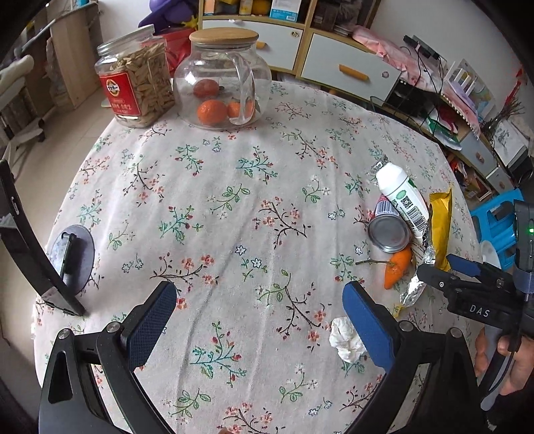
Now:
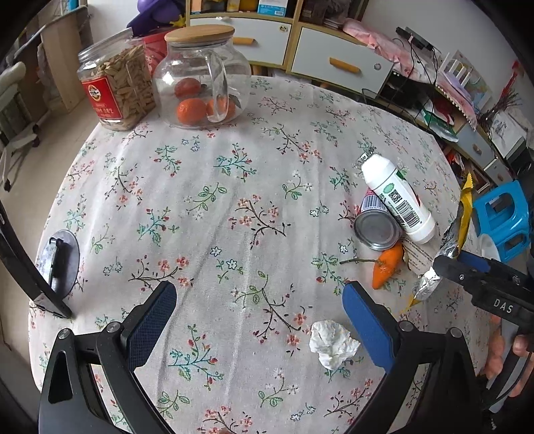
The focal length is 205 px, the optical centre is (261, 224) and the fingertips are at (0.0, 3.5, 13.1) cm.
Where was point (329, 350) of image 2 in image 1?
[348, 344]
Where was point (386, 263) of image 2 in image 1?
[397, 265]
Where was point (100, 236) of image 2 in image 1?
[119, 232]
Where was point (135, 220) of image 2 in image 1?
[156, 217]
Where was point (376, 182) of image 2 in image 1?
[390, 189]
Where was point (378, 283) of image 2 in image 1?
[390, 283]
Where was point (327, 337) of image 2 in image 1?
[347, 332]
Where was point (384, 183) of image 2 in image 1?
[397, 189]
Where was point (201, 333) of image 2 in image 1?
[225, 330]
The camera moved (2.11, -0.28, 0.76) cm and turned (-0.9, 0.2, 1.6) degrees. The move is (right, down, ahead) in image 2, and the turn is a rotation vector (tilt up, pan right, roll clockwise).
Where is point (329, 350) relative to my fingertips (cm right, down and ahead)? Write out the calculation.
Same point in image 1: (348, 344)
Lens distortion: too large to triangulate
Estimated depth ≈ 13.6 cm
Right of the camera ≈ 5.5 cm
Down from the camera ≈ 10.1 cm
From the fingertips = (right, down, depth) - fingertips = (5.5, 10.1, 13.6) - (0.0, 3.5, 13.1) = (5.5, 6.6, 0.5) cm
Between the fingers? no
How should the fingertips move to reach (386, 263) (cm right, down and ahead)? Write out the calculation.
Same point in image 1: (397, 265)
Lens distortion: too large to triangulate
Estimated depth ≈ 17.4 cm
Right of the camera ≈ 12.5 cm
Down from the camera ≈ 3.9 cm
From the fingertips = (right, down, depth) - fingertips = (12.5, 3.9, 17.4) - (0.0, 3.5, 13.1) = (12.5, 0.4, 4.3) cm
Between the fingers? no
